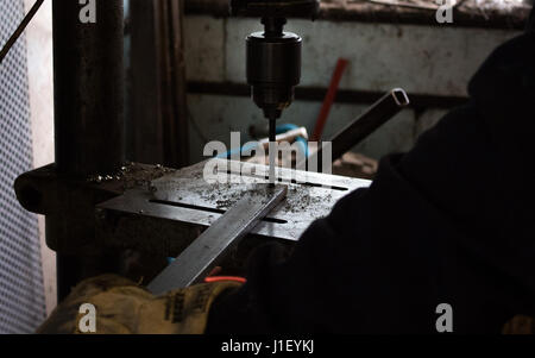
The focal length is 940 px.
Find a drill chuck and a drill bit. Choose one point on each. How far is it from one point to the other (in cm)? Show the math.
Drill chuck: pixel (274, 67), depth: about 111.8 cm
Drill bit: pixel (272, 149), depth: about 119.8 cm
Difference in the image plane: about 9.5 cm
Depth difference = 119.8 - 111.8 = 8.0 cm
Total distance = sqrt(difference in the image plane^2 + depth difference^2) = sqrt(9.5^2 + 8.0^2) = 12.4 cm
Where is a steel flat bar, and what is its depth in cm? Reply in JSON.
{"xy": [218, 239], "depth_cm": 107.6}
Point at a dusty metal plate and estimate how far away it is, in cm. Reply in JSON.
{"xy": [220, 198], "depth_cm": 122.3}
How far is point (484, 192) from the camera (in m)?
0.81
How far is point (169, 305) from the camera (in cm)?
92.9
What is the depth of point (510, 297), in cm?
80.5
